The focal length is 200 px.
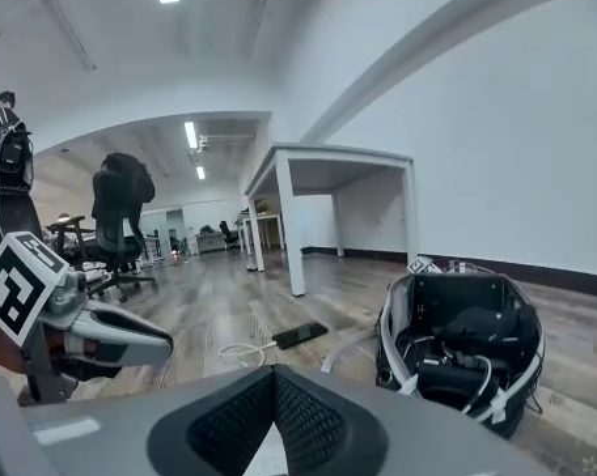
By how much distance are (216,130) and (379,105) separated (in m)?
3.996

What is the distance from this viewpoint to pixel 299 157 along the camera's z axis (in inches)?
39.17

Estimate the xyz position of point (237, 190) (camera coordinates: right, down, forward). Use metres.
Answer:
(-1.782, -1.457, 5.716)

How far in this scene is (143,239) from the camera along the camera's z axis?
4.810 ft

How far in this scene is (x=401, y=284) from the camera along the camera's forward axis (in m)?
0.524

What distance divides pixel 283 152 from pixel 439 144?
39.42 inches

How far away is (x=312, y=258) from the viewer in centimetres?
234.5

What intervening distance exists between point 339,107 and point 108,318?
2.290m

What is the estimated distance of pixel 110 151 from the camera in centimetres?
366.8

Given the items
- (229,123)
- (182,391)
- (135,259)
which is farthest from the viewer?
(229,123)

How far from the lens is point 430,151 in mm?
1187

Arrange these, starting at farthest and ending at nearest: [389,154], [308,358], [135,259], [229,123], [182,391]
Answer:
[229,123] > [135,259] > [389,154] > [308,358] > [182,391]

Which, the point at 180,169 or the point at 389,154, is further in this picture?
the point at 180,169

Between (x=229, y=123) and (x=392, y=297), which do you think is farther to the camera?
(x=229, y=123)

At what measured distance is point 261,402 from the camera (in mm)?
76

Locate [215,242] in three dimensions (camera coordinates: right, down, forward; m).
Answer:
(-2.318, 0.087, 5.240)

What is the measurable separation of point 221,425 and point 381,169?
1611mm

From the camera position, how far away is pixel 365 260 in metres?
1.776

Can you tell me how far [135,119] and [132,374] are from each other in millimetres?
3199

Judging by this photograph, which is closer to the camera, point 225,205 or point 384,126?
point 384,126

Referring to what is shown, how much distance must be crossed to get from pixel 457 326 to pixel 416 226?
1.194m

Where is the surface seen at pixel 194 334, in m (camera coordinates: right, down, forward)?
(-0.394, 0.358, 0.627)

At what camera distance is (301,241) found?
310.2 centimetres
